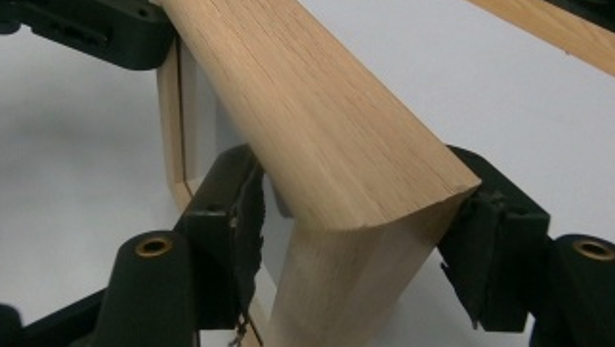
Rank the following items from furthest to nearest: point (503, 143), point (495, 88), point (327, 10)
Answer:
point (327, 10) → point (495, 88) → point (503, 143)

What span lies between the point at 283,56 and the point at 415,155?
35 millimetres

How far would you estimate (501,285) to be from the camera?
76mm

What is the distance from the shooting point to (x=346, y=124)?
2.99 inches

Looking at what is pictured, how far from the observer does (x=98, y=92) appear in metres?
0.259

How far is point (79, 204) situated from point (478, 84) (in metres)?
0.251

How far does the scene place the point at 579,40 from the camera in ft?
1.146

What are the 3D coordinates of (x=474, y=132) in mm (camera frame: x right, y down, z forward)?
(100, -25, 248)

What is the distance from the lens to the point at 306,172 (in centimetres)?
7.0

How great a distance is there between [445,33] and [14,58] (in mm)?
310

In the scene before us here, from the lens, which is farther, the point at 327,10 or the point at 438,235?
the point at 327,10

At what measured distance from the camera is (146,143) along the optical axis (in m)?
0.234

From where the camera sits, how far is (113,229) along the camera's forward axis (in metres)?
0.200

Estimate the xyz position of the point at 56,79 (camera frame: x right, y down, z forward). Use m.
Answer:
(-0.164, -0.062, 0.266)

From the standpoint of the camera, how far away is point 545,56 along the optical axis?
299 millimetres

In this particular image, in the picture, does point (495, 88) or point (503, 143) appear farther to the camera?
point (495, 88)

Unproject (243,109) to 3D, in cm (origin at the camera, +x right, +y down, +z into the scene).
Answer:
(-1.3, -1.3, 8.1)

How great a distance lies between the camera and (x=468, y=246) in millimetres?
80

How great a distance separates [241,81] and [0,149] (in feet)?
0.705

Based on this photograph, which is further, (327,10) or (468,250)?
(327,10)

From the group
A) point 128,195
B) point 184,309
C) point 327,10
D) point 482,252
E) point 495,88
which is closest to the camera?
point 184,309

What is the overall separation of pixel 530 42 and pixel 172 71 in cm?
27.8

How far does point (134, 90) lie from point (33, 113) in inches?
2.33
